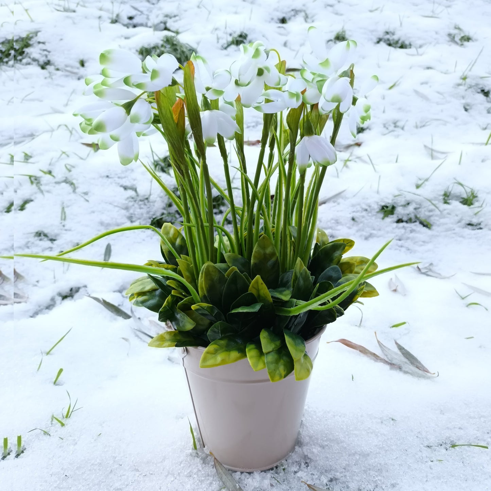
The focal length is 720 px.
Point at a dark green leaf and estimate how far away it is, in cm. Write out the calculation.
Pixel: (265, 262)
Opposite edges: (261, 235), (270, 287)
Size in pixels = sqrt((270 - 261)^2 + (287 - 235)^2) = 53 px
True size ≈ 4.6 cm
Distance from the camera = focal length * true size / size in pixels = 720 * 4.6 / 53 = 62.5 cm
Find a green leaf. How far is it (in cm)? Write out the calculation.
Pixel: (193, 107)
Opposite edges: (186, 63), (200, 154)
Size in pixels = sqrt((200 - 186)^2 + (154 - 63)^2) = 92 px
True size ≈ 6.7 cm
Distance from the camera = focal length * true size / size in pixels = 720 * 6.7 / 92 = 52.4 cm
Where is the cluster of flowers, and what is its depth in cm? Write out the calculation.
Pixel: (222, 86)
Opposite edges: (75, 113), (372, 88)
Size in pixels = sqrt((372 - 75)^2 + (113 - 88)^2) = 298 px
True size ≈ 22.0 cm
Distance from the camera = focal length * true size / size in pixels = 720 * 22.0 / 298 = 53.2 cm
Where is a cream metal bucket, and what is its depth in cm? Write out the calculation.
Pixel: (246, 411)
Opposite edges: (185, 370), (296, 437)
Size in pixels = sqrt((296 - 185)^2 + (437 - 370)^2) = 130 px
True size ≈ 12.3 cm
Distance from the camera = focal length * true size / size in pixels = 720 * 12.3 / 130 = 68.1 cm
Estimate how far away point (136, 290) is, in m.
0.675
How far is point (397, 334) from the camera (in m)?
0.893
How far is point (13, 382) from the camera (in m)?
0.823
